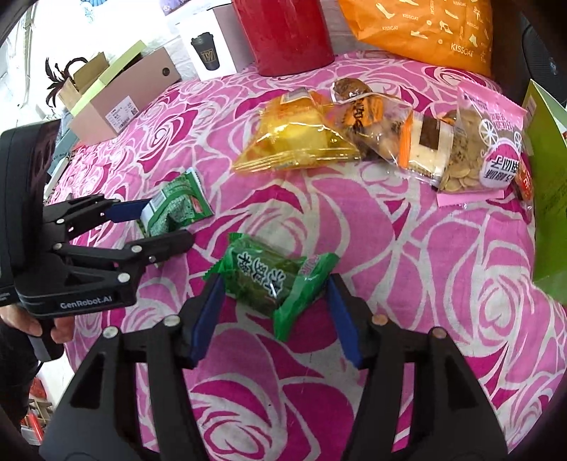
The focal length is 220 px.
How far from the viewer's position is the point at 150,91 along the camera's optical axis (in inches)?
15.93

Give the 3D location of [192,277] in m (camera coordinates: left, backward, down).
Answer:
(0.058, -0.145, 0.039)

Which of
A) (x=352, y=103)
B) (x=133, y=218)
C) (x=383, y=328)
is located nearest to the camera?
(x=383, y=328)

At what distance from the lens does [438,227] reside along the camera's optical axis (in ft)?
0.37

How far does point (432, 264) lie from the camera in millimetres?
103

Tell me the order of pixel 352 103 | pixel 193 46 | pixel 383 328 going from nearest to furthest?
pixel 383 328 → pixel 352 103 → pixel 193 46

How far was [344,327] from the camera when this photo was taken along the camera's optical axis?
7.7 cm

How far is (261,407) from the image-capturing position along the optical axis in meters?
0.09

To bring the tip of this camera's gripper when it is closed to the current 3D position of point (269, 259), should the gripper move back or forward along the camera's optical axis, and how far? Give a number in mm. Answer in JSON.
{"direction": "back", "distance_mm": 18}

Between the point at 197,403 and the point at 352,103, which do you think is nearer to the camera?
the point at 197,403

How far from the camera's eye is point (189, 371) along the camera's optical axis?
11.0 centimetres

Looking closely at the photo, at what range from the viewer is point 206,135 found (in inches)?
8.90

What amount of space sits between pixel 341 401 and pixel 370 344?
0.06 m

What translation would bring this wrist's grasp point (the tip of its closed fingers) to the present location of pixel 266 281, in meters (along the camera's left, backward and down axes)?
(0.005, 0.024, -0.008)

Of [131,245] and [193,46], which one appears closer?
[131,245]

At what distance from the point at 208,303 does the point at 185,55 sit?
0.59 metres

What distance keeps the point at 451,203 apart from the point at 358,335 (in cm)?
11.8

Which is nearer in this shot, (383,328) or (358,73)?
(383,328)

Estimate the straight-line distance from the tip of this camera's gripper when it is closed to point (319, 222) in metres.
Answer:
0.05

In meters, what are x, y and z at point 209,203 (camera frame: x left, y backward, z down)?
(0.052, -0.172, -0.016)

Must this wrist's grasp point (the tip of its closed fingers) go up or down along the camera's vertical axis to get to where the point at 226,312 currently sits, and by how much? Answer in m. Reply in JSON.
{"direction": "down", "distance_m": 0.019}

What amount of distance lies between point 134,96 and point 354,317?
1.885 ft

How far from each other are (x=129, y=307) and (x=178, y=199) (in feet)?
0.34

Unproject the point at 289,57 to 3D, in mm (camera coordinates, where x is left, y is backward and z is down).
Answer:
(-23, -250, -241)

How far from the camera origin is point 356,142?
13.9 centimetres

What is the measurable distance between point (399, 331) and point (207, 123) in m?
0.27

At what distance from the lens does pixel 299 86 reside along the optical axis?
22.5 centimetres
